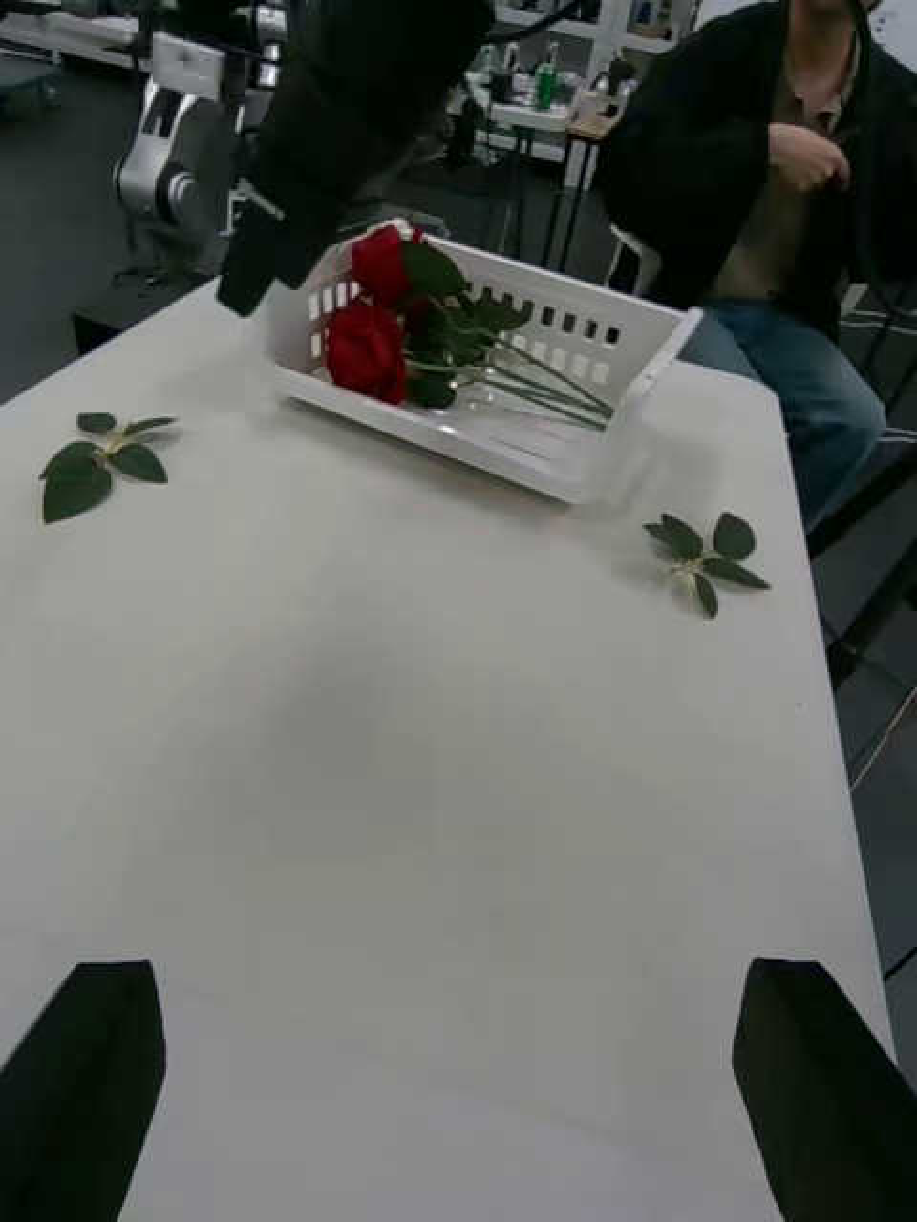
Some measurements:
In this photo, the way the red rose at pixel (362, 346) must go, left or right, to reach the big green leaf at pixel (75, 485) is left.
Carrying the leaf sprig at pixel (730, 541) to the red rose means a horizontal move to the left in the frame.
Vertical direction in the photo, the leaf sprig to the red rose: up.
